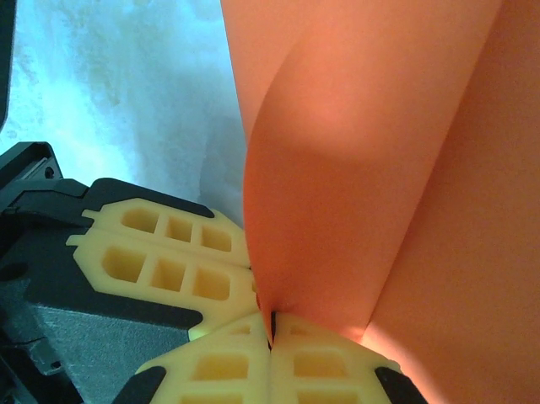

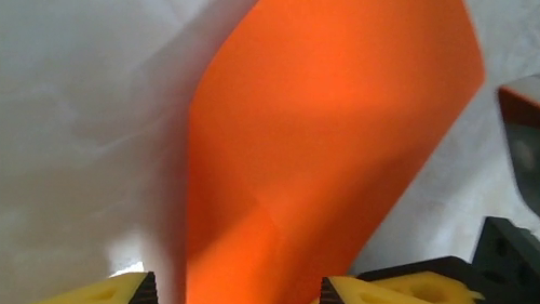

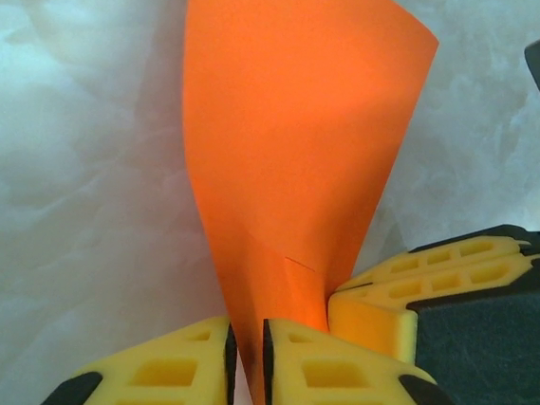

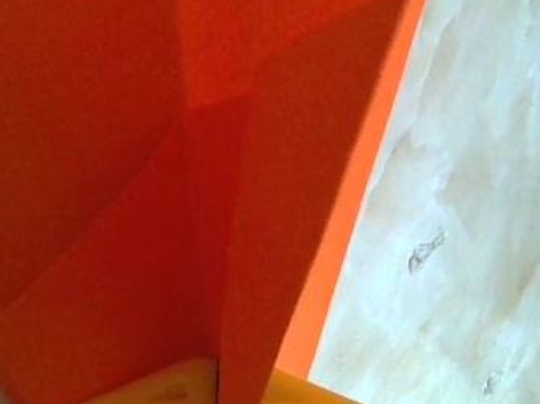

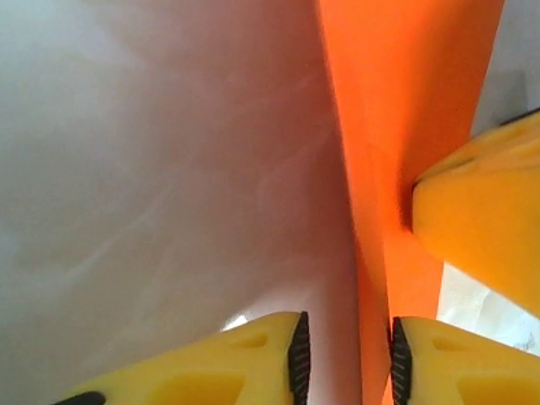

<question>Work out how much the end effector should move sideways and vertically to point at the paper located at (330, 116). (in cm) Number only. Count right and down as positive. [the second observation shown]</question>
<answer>2.9, -1.9</answer>
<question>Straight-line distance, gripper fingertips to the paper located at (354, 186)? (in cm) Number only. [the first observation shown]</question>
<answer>4.7</answer>
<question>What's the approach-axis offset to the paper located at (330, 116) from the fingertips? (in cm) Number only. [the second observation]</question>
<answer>5.7</answer>
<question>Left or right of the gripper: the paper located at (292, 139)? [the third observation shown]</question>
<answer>right</answer>
